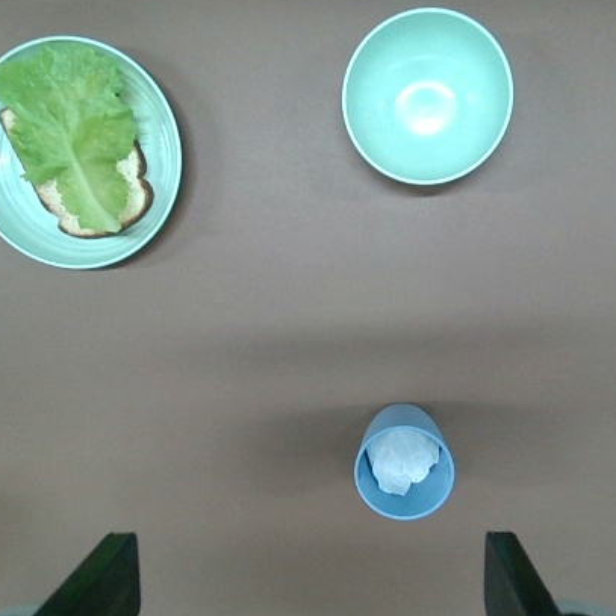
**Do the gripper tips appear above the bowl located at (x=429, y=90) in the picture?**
no

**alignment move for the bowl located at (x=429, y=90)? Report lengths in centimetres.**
right: 7.6 centimetres / up: 23.1 centimetres

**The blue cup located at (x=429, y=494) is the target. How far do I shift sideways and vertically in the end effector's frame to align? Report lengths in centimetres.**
right: 7.5 centimetres / down: 10.9 centimetres

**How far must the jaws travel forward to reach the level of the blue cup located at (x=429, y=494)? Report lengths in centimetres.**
31.8 centimetres

